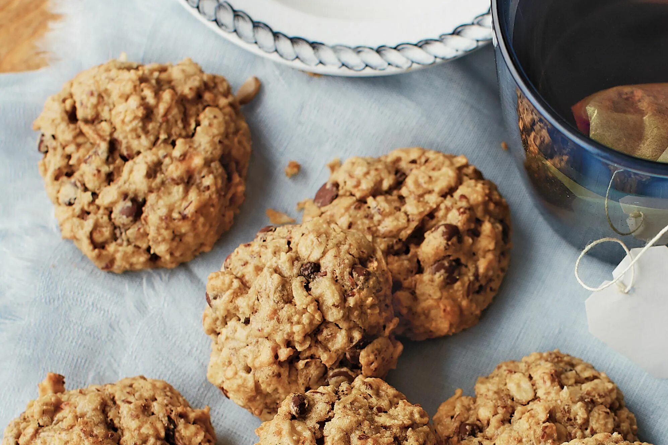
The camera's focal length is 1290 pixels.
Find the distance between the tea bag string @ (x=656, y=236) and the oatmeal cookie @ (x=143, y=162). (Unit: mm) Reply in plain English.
Between the tea bag string @ (x=656, y=236) and the oatmeal cookie @ (x=143, y=162), the distance is 158 mm.

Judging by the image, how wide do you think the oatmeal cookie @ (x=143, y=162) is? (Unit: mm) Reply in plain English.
Measured across, the oatmeal cookie @ (x=143, y=162) comes to 67 mm.

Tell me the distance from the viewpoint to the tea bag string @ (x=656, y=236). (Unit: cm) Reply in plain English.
The distance from the camera to the tea bag string @ (x=656, y=236) is 34.8 cm.

